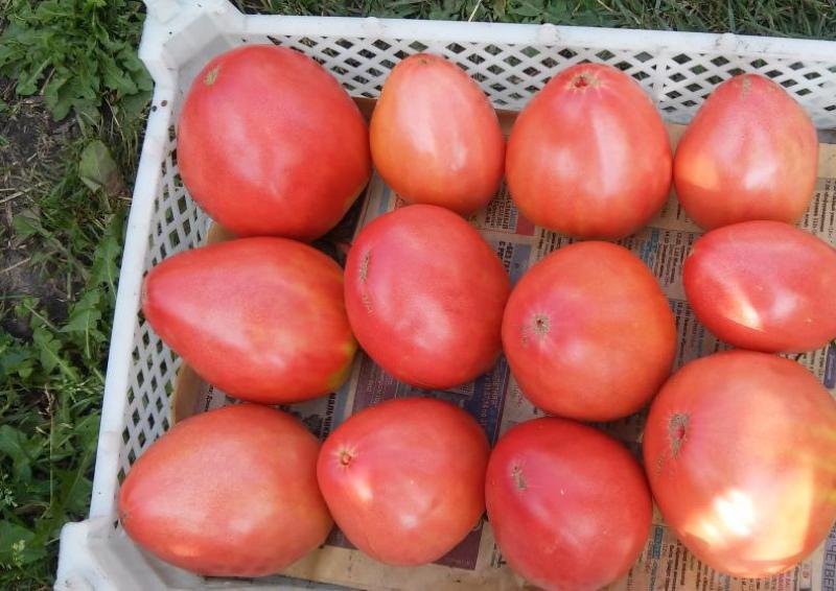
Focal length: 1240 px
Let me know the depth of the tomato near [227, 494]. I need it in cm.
66.6 cm from the camera.
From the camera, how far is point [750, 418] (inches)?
23.3 in.
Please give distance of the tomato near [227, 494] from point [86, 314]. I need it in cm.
Looks like 26.7 cm.
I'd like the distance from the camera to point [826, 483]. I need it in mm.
Looks like 597 mm.
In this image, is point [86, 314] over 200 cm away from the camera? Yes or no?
no
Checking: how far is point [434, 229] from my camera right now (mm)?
Point [434, 229] sits about 667 mm away.
